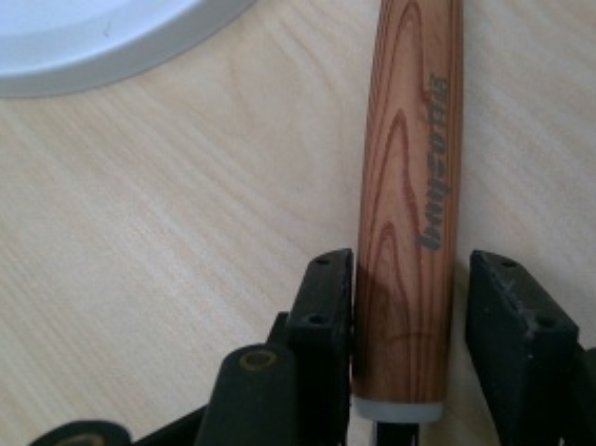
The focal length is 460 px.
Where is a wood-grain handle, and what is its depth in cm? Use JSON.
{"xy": [413, 120], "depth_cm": 8.9}
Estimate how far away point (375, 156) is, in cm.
9.1
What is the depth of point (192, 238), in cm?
12.4
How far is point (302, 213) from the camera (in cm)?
12.1
